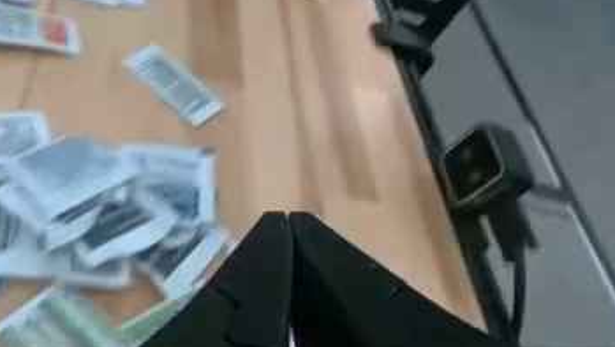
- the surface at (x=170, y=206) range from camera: 0.271 m
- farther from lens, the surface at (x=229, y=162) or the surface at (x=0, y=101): the surface at (x=229, y=162)
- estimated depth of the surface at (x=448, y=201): 0.401 m
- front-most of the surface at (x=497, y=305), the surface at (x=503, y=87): the surface at (x=497, y=305)
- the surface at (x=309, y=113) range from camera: 0.390 m
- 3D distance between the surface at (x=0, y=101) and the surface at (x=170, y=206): 0.106 m
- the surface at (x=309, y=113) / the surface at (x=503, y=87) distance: 2.214 m
